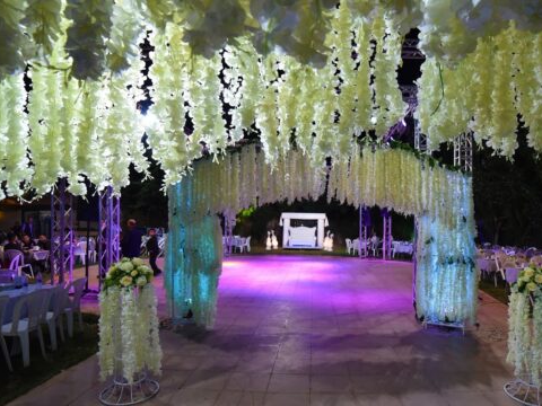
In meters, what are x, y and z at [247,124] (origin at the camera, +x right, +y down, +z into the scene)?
(-0.12, -0.42, 2.62)

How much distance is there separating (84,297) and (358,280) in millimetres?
7612

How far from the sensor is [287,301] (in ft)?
35.2

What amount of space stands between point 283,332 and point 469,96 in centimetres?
622

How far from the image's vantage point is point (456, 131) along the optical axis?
232 cm

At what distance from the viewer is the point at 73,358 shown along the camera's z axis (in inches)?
252

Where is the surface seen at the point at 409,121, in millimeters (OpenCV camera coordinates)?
(4599, -2720, 16086)

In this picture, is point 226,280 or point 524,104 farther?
point 226,280

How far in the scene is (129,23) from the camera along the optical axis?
162 cm

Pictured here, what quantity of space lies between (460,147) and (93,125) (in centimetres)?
703

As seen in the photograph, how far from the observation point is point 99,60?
1.40m

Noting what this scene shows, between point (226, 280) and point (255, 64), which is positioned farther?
point (226, 280)

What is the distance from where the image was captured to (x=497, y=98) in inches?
87.0

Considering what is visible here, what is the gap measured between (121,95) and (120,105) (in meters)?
0.05

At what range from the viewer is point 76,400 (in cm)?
493

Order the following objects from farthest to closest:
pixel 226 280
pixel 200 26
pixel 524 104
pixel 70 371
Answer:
pixel 226 280, pixel 70 371, pixel 524 104, pixel 200 26

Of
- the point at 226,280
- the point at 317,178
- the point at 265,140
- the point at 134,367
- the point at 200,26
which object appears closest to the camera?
the point at 200,26

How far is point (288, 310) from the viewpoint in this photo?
9.67 meters

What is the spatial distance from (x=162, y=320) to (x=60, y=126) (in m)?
6.54

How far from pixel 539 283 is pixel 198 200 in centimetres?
487

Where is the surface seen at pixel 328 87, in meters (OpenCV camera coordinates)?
(0.29, -0.58, 2.45)

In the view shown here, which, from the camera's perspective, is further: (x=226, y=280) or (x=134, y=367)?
(x=226, y=280)

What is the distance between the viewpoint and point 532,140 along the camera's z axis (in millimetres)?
2289
